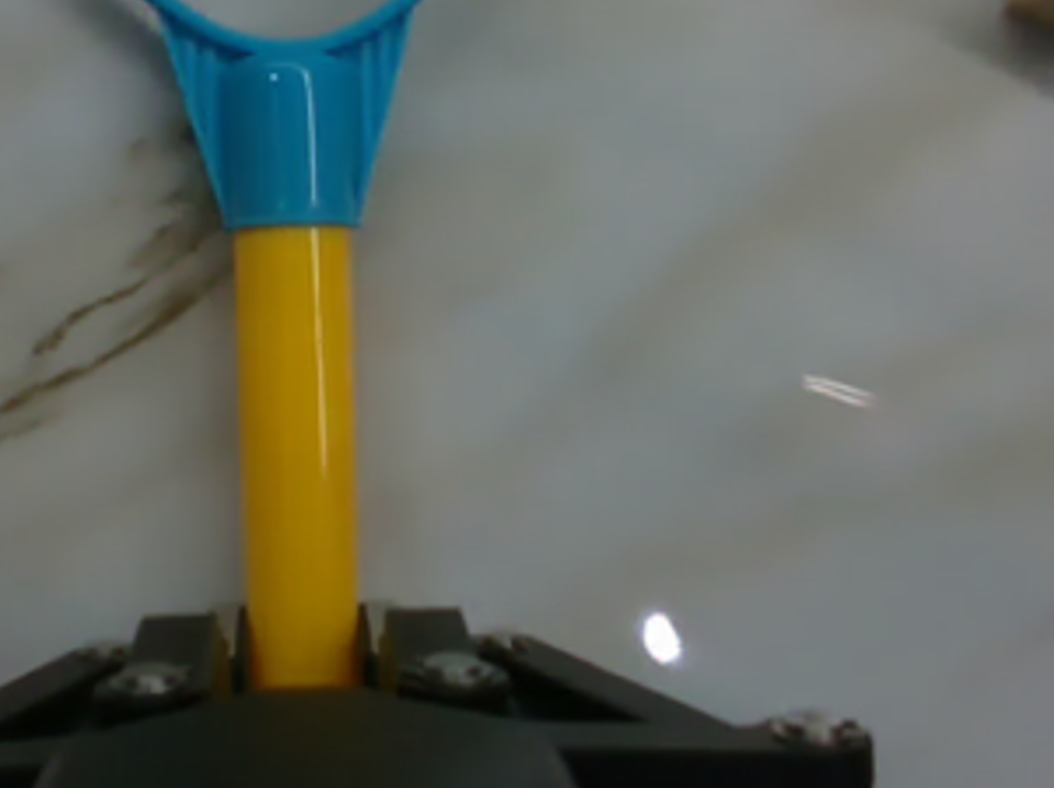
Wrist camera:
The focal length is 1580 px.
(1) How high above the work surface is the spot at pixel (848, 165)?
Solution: 0.000 m
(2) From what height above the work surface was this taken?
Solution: 0.266 m
